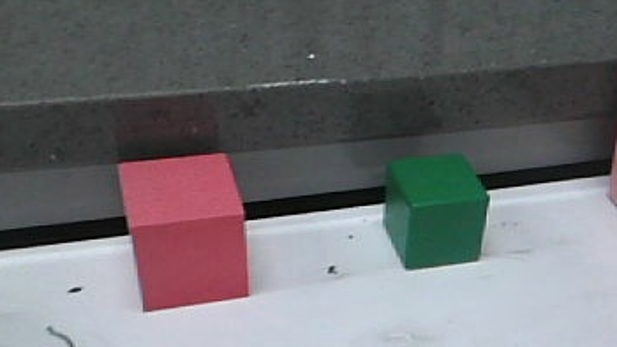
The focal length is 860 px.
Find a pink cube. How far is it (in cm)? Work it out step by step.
Pixel: (184, 203)
Edge pixels: (175, 156), (197, 301)
Span in the image = √((197 − 175)² + (301 − 156)²) = 147 px
Physical span ≈ 8.1 cm
Distance from the camera = focal length × physical span ÷ span in the image = 860 × 8.1 ÷ 147 = 47.4 cm
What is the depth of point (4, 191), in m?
0.486
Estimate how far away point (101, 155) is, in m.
0.487
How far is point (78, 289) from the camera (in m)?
0.485
